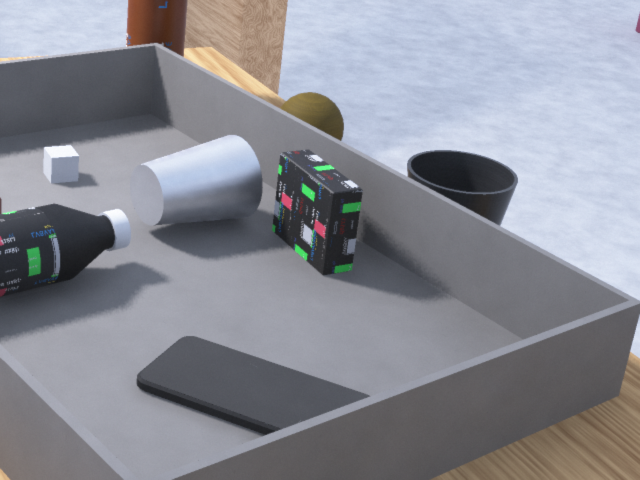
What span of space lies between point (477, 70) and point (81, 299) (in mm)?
2856

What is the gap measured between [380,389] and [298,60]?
2.757m

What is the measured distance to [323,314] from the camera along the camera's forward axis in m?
0.924

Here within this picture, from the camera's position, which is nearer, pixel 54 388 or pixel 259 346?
pixel 54 388

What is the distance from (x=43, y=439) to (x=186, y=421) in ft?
0.428

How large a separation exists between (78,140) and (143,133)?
0.067 metres

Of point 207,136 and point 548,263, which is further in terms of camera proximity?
point 207,136

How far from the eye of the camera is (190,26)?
2.599 meters

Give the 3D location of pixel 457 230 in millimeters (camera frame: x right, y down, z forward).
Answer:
(106, -7, 954)

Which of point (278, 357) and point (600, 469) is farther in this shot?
point (278, 357)

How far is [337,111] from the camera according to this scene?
46.31 inches

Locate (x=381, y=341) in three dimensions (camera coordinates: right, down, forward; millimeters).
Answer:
(44, 73, 897)

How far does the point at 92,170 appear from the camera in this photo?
111.5 cm

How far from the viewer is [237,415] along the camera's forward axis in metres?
0.778

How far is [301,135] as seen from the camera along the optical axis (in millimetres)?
1079

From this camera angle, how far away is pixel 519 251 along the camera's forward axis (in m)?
0.909

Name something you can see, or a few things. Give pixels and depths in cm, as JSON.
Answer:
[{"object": "phone", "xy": [240, 386], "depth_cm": 80.7}, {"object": "block", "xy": [61, 164], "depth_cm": 107.6}]

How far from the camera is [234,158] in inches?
39.90
